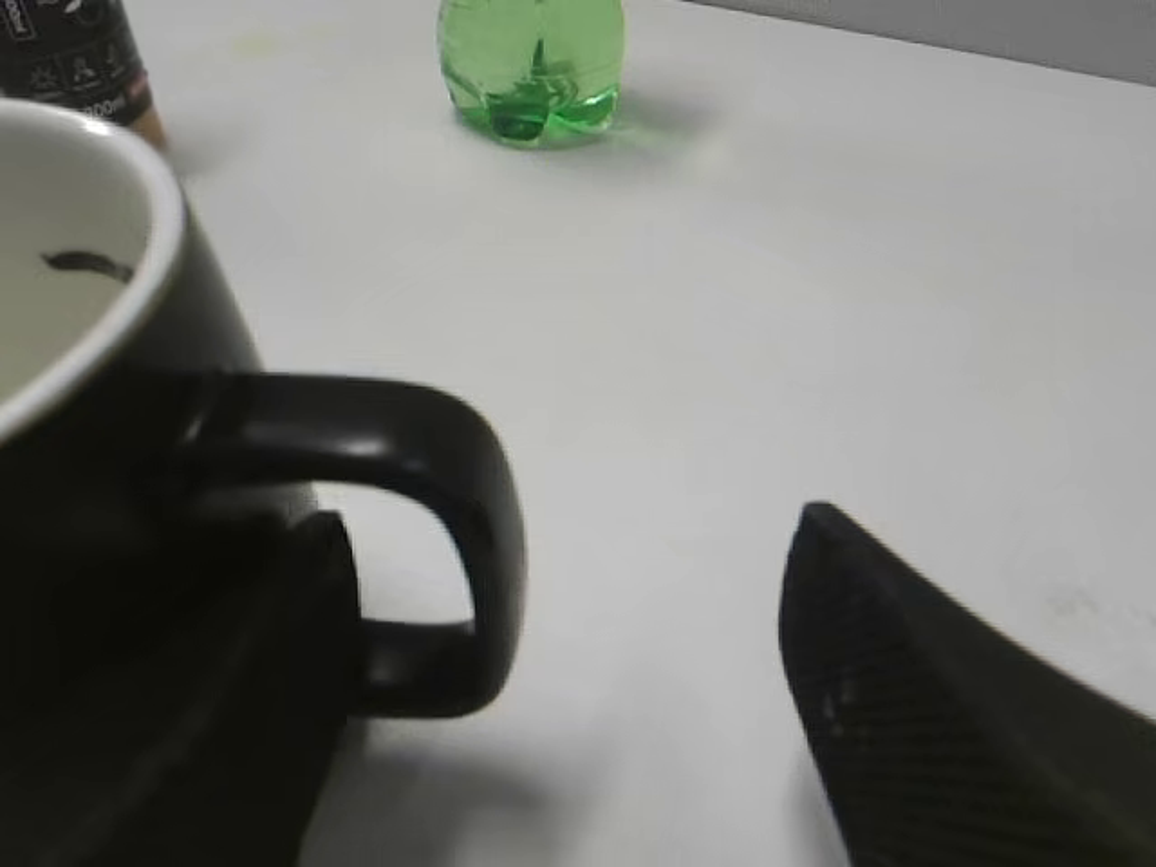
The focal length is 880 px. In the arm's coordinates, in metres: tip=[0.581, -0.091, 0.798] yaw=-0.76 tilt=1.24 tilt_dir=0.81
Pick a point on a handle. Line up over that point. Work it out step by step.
Handle: at (454, 490)
Spot straight below the gripper: (573, 709)
Error right in the image ≈ -0.013 m
Error up in the image ≈ -0.010 m (measured in the arm's xy plane; from this camera angle, the point appears above the landing spot)
Image right, in the arm's axes = (cos(yaw), sin(yaw)) = (cos(-0.76), sin(-0.76)) = (0.725, -0.689)
Image up, in the arm's axes = (-sin(yaw), cos(yaw)) = (0.689, 0.725)
Move = error right × image right + error up × image up = -0.013 × (0.725, -0.689) + (-0.010) × (0.689, 0.725) = (-0.016, 0.002) m
New position = tip + move = (0.581, -0.091) + (-0.016, 0.002) = (0.565, -0.089) m
Distance to move = √((-0.016)² + 0.002²) = 0.016 m
Lined up before moving (within 0.02 m)? 0.016 < 0.02, so yes
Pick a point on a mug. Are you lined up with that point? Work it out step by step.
Mug: at (127, 434)
Spot straight below the gripper: (573, 709)
Error right in the image ≈ -0.041 m
Error up in the image ≈ -0.012 m (measured in the arm's xy plane; from this camera angle, the point appears above the landing spot)
Image right, in the arm's axes = (cos(yaw), sin(yaw)) = (cos(-0.76), sin(-0.76)) = (0.725, -0.689)
Image up, in the arm's axes = (-sin(yaw), cos(yaw)) = (0.689, 0.725)
Move = error right × image right + error up × image up = -0.041 × (0.725, -0.689) + (-0.012) × (0.689, 0.725) = (-0.038, 0.020) m
New position = tip + move = (0.581, -0.091) + (-0.038, 0.020) = (0.543, -0.071) m
Distance to move = √((-0.038)² + 0.020²) = 0.043 m
Lined up (within 0.02 m)? 0.043 ≥ 0.02, so no
